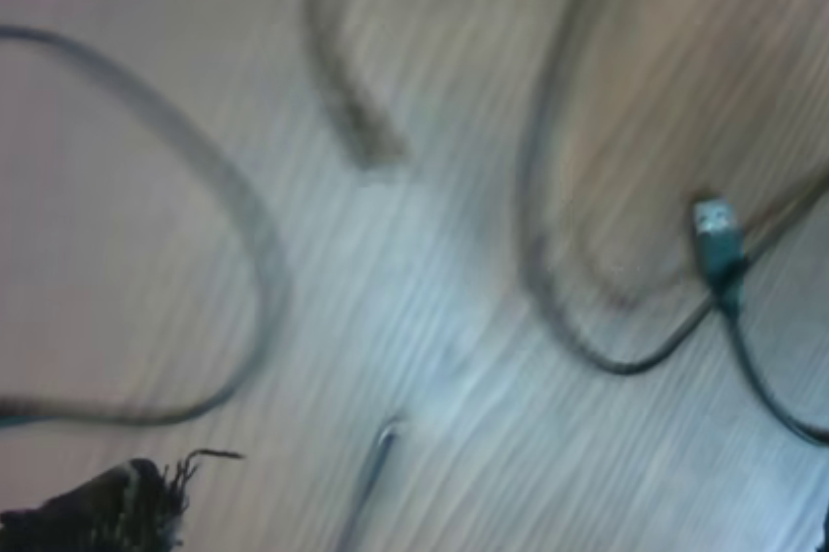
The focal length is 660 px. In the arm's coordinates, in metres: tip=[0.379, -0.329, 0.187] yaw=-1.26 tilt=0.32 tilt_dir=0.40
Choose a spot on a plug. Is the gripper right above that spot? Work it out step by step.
Plug: at (715, 231)
Going straight down, the gripper lands at: (524, 292)
Offset right in the image: about 0.079 m
Offset up in the image: about 0.027 m
Image right, in the arm's axes = (cos(yaw), sin(yaw)) = (cos(-1.26), sin(-1.26)) = (0.306, -0.952)
Image up, in the arm's axes = (-sin(yaw), cos(yaw)) = (0.952, 0.306)
Move = offset right * image right + offset up * image up = 0.079 * (0.306, -0.952) + 0.027 * (0.952, 0.306) = (0.050, -0.067) m
New position = tip + move = (0.379, -0.329) + (0.050, -0.067) = (0.429, -0.396) m
Distance to move = sqrt(0.050^2 + (-0.067)^2) = 0.084 m
Lined up (within 0.02 m)? 0.084 >= 0.02, so no
